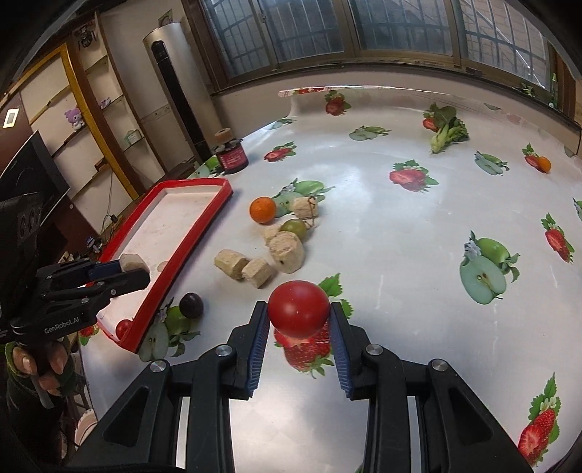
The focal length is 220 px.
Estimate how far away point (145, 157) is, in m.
1.64
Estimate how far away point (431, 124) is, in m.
0.39
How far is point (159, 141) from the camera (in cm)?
168.3
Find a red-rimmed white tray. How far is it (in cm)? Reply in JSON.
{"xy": [170, 221], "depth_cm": 35.4}
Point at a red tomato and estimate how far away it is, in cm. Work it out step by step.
Position in the image: (298, 307)
Edge pixels: (267, 309), (329, 309)
Span in the image = 329 − 267 = 62 px
Real span ≈ 3.2 cm
Depth = focal length × real span ÷ span in the image = 220 × 3.2 ÷ 62 = 11.4 cm
